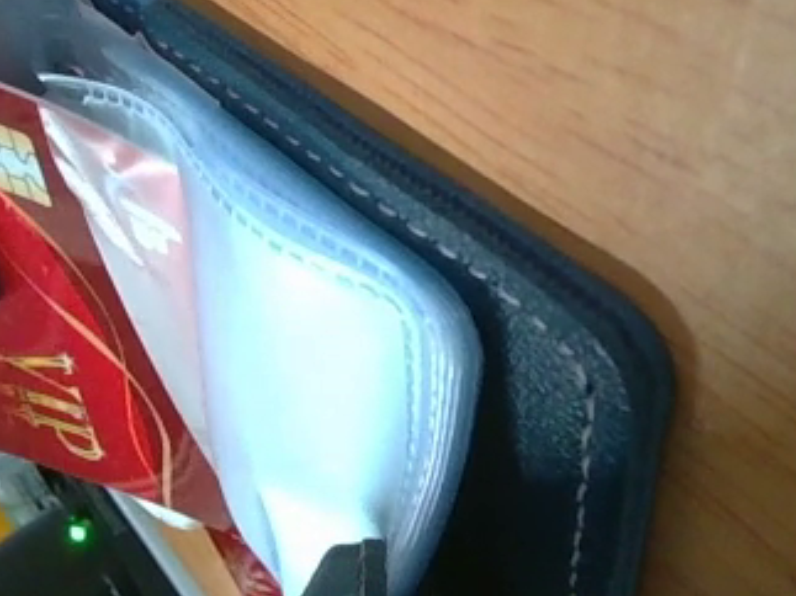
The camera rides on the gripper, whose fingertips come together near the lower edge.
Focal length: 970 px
Give the end-effector-frame move to the card holder @ <577, 368>, all three parts.
0.011 metres right, 0.040 metres up and 0.021 metres back
